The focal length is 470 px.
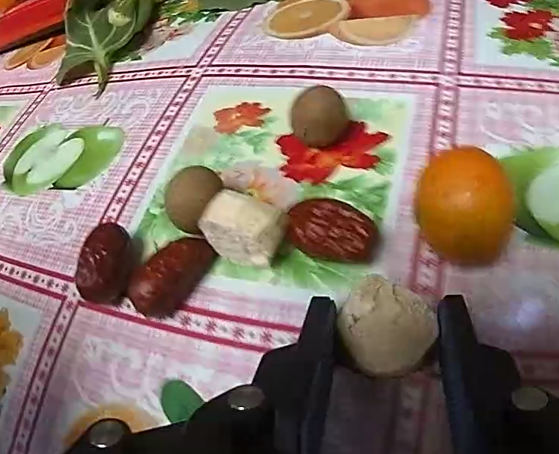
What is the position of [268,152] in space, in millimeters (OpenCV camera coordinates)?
(-5, -28, 179)

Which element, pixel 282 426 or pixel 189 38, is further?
pixel 189 38

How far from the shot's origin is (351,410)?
0.12m

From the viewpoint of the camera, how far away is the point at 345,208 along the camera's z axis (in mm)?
136

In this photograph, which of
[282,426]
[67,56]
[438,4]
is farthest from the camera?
[67,56]

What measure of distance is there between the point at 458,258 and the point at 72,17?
299 millimetres

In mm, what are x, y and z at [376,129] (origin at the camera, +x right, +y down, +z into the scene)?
(37, -38, 174)

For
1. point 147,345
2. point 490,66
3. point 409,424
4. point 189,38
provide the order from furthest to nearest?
point 189,38, point 490,66, point 147,345, point 409,424

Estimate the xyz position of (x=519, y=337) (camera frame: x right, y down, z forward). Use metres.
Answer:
(0.065, 0.032, 0.114)

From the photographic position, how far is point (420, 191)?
124 mm

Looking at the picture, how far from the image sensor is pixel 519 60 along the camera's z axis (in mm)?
179

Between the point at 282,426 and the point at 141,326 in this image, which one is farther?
the point at 141,326

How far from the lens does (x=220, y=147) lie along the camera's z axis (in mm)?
187

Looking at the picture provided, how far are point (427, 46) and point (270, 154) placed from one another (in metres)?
0.09

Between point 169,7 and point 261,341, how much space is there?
24.9 cm

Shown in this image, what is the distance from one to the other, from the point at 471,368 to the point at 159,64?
8.74 inches

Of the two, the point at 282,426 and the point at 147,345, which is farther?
the point at 147,345

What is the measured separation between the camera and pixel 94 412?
13.4 centimetres

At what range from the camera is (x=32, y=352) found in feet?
0.50

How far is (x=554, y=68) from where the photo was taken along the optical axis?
0.17 meters

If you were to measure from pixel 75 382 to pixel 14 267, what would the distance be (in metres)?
0.07

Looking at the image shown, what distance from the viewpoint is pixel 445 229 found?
4.67 inches

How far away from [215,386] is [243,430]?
0.06 m
